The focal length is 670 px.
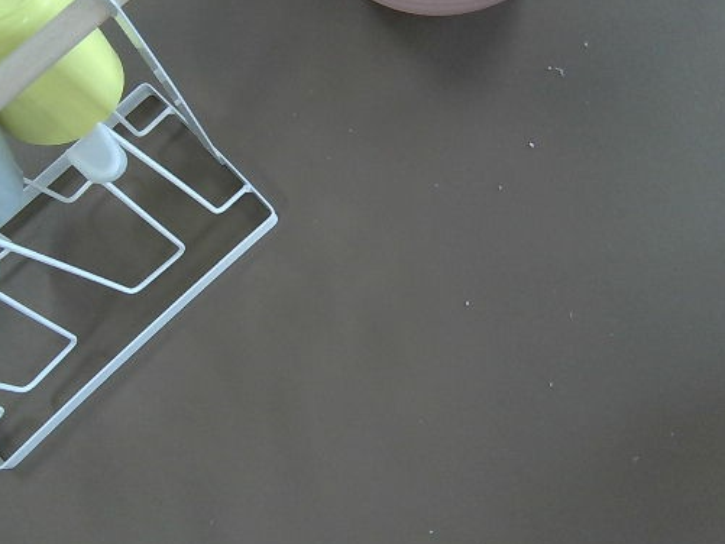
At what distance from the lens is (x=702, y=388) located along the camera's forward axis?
39.5cm

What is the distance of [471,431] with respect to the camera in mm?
393

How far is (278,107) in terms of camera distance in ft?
1.46

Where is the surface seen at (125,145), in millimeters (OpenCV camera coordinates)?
(-108, -58, 302)

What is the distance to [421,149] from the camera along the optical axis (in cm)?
43.3

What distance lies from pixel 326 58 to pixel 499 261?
17.8 centimetres

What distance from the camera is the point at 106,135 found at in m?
0.27

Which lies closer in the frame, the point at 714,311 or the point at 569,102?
the point at 714,311

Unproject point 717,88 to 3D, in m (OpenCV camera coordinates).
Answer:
(0.223, -0.116, 0.436)

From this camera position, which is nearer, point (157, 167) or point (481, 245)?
point (157, 167)

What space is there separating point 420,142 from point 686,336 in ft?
0.64

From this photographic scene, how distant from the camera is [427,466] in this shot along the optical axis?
0.39 metres

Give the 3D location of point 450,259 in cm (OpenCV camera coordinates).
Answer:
(5.4, -0.8, 41.7)

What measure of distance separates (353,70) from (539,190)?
144 millimetres

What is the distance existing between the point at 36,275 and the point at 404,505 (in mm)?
270

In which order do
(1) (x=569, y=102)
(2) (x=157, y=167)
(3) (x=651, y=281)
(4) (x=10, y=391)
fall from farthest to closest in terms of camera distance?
(1) (x=569, y=102) → (3) (x=651, y=281) → (4) (x=10, y=391) → (2) (x=157, y=167)

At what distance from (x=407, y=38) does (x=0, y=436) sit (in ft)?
1.19

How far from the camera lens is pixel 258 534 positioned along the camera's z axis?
1.259 ft

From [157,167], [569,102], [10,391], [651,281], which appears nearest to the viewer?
[157,167]

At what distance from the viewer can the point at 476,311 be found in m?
0.41

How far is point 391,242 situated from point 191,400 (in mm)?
156

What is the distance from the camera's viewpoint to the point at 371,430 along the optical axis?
1.296 ft

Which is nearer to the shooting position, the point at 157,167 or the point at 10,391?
the point at 157,167
